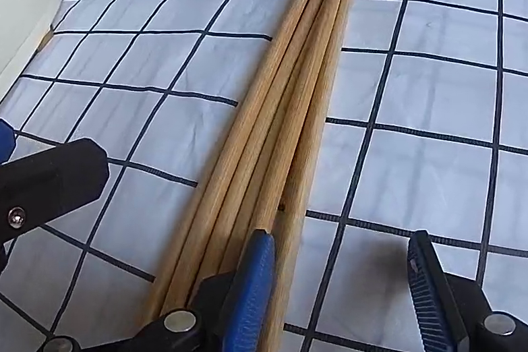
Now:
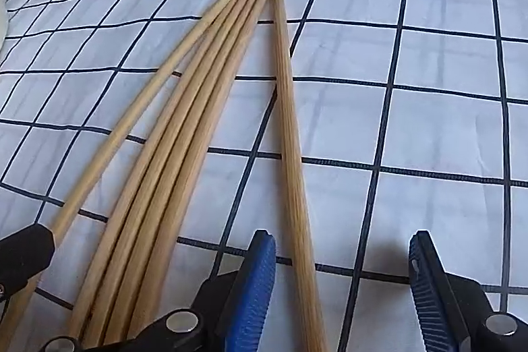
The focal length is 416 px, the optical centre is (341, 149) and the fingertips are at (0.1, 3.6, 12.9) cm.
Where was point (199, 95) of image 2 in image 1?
[305, 63]
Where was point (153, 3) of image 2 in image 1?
out of view
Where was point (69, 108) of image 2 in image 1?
[148, 70]
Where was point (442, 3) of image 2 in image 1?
out of view
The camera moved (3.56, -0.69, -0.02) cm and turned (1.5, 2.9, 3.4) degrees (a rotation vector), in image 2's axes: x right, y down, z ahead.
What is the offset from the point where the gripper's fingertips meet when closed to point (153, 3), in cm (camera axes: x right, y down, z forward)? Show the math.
In image 1: out of view, so can't triangulate
Depth by eye ≈ 22.5 cm
Right of the camera ≈ -11.5 cm
Down from the camera ≈ -9.0 cm
Offset = (right, down, depth) − fingertips = (-11.5, -9.0, 22.5) − (0.1, 3.6, 12.9) = (-11.6, -12.6, 9.6) cm
Between the fingers? no
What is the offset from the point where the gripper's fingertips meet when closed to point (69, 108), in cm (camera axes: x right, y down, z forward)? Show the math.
In image 1: (148, 70)
Lens distortion: too large to triangulate
Depth by eye ≈ 18.3 cm
Right of the camera ≈ -14.2 cm
Down from the camera ≈ -2.1 cm
Offset = (right, down, depth) − fingertips = (-14.2, -2.1, 18.3) − (0.1, 3.6, 12.9) = (-14.3, -5.7, 5.4) cm
Between the fingers? no
